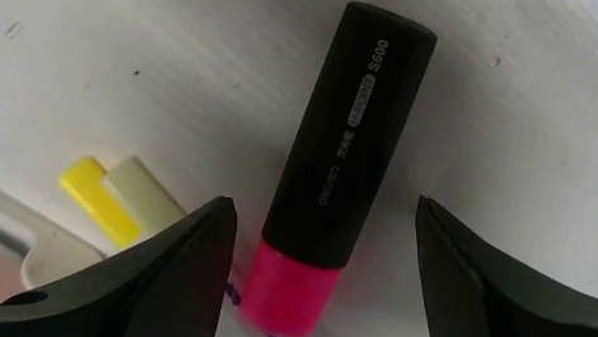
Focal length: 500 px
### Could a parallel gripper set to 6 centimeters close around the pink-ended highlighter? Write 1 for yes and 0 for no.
1

